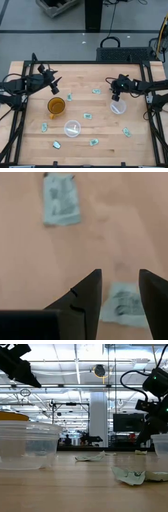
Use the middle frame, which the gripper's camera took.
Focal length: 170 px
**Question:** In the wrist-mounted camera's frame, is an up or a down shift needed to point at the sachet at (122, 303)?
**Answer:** down

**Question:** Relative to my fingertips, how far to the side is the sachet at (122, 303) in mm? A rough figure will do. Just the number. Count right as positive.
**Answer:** 5

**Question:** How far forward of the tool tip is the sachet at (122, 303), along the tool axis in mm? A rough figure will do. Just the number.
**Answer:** 24

